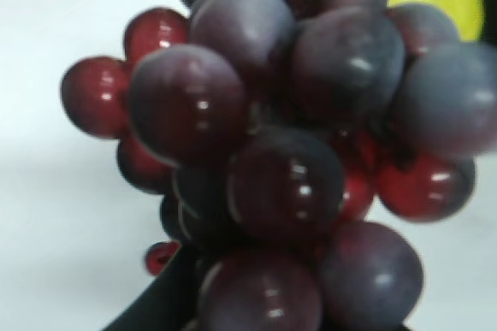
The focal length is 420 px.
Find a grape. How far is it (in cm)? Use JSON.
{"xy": [259, 307], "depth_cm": 7.0}
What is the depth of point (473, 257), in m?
0.342
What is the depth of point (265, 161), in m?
0.073
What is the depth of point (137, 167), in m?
0.105
